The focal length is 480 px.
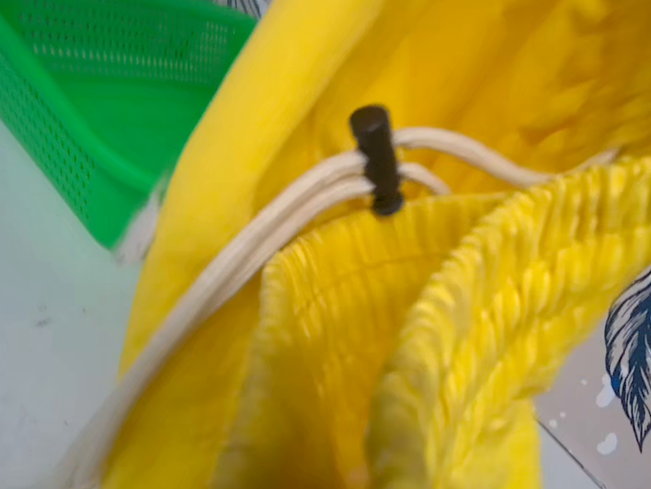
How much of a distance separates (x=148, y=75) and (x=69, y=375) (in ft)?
1.161

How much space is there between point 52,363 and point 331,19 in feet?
0.867

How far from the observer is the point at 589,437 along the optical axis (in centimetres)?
55.5

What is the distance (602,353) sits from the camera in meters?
0.533

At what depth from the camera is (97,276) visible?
1.171 ft

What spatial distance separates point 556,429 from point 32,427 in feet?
1.799

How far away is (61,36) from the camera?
456 mm

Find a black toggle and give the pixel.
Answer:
(376, 168)

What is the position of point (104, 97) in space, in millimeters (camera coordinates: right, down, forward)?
(-215, -135, 498)

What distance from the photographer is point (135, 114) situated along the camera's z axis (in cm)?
50.8

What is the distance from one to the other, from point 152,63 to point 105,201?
0.853 ft

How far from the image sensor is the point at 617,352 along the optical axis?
525mm

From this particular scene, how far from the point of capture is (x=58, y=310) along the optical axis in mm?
324

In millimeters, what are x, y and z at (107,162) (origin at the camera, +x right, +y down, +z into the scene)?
(-127, -45, 297)

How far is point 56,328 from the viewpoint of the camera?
1.033 ft
